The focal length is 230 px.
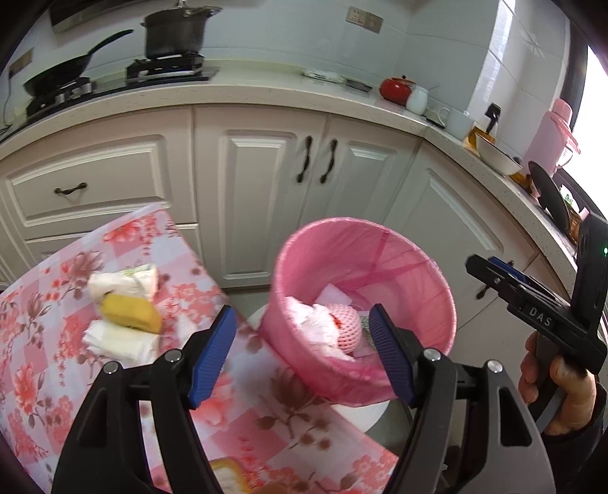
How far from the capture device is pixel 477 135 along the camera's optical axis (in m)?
0.38

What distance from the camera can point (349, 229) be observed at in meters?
0.34

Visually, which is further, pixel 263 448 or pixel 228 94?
pixel 228 94

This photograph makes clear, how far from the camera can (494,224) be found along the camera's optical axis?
0.39 metres

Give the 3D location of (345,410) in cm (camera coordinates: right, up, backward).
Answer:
(7.4, -27.3, -32.7)

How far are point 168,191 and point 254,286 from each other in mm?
540

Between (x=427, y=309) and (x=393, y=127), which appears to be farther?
(x=393, y=127)

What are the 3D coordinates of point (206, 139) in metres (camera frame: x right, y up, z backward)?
(-0.206, 0.237, -0.434)

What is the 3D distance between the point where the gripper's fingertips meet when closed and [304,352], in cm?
8.1

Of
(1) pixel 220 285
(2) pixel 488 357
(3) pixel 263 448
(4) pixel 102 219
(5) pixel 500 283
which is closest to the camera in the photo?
(5) pixel 500 283

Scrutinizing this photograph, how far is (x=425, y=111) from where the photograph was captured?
2.302 feet

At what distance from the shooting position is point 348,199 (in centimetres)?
68.0

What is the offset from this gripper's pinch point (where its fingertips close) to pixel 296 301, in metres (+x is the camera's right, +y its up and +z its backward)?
(-0.007, -0.027, -0.146)

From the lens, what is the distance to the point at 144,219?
13.31 inches

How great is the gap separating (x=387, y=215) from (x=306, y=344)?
2.188 ft

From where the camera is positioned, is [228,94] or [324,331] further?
[228,94]

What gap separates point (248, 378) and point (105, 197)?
564 millimetres

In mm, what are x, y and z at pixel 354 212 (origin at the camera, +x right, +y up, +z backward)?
(166, 119, -731)

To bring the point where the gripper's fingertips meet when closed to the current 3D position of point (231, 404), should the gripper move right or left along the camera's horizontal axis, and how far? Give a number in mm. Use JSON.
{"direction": "left", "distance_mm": 73}

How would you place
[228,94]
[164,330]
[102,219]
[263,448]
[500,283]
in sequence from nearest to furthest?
[500,283] → [263,448] → [164,330] → [228,94] → [102,219]

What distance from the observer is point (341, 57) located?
0.78m

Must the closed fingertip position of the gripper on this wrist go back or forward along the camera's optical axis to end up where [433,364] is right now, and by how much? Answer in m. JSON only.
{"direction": "back", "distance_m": 0.063}

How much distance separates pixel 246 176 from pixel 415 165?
0.48 m

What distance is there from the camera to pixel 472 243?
447 mm

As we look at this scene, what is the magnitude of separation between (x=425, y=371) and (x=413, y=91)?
90.9cm

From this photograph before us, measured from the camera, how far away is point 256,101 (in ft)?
1.24

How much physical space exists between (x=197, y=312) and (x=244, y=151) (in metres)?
0.37
